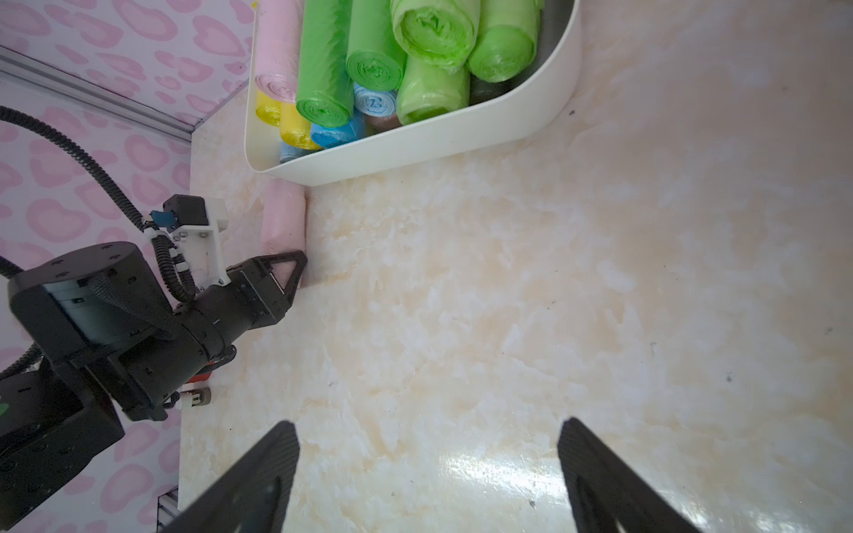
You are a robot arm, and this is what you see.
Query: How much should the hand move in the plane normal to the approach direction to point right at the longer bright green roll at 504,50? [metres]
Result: right 0.051 m and up 0.119 m
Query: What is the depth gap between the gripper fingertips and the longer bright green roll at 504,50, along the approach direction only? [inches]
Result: 6.7 in
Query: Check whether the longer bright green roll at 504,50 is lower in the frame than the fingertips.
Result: no
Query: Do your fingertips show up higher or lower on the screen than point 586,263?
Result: lower
